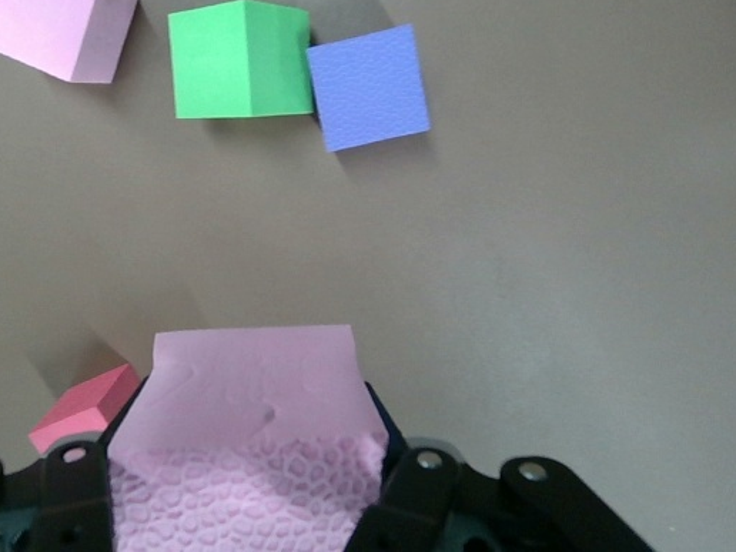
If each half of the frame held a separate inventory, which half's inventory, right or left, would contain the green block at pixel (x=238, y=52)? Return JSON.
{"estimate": "left"}

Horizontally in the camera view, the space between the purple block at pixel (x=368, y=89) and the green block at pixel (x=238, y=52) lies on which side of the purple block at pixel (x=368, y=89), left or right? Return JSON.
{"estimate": "left"}

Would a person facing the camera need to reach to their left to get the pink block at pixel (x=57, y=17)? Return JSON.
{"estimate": "no"}

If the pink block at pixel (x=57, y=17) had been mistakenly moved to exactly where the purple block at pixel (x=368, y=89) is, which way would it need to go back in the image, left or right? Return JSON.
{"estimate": "left"}

